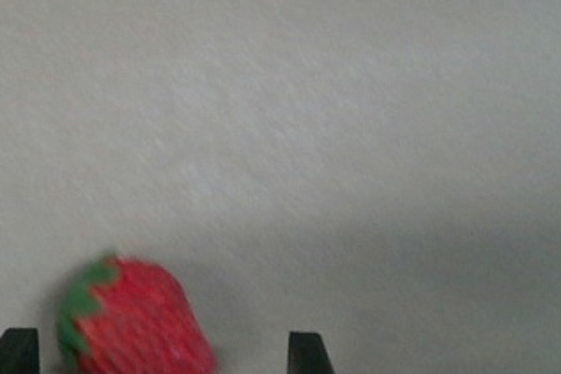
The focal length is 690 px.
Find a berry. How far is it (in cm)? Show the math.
Position in the image: (135, 323)
Edges: (57, 321), (197, 321)
Span in pixels = 197 - 57 = 140 px
Actual span ~ 3.4 cm
Distance = focal length * actual span / span in pixels = 690 * 3.4 / 140 = 16.8 cm
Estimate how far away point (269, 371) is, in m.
0.183
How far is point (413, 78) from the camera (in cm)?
20.9
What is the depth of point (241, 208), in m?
0.189
